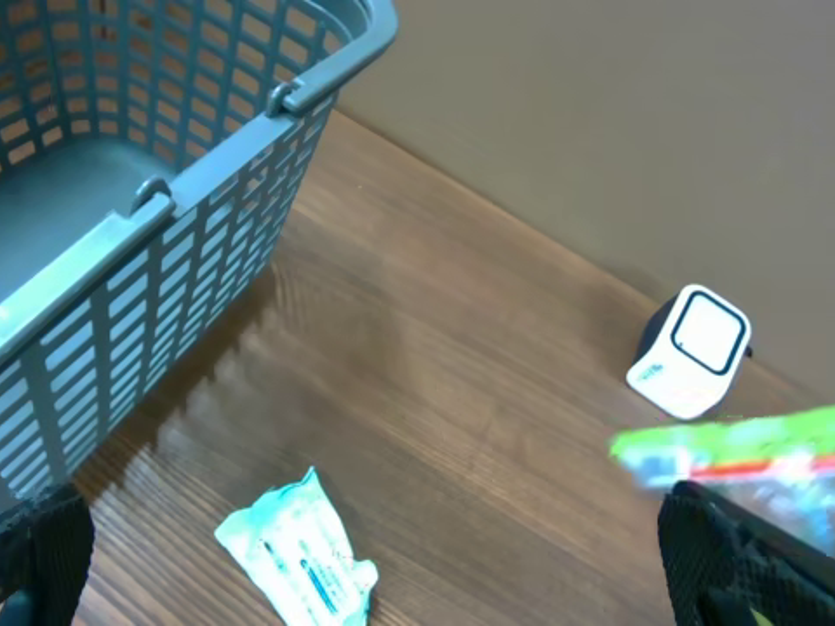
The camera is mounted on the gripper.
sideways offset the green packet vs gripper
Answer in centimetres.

24.4 centimetres right

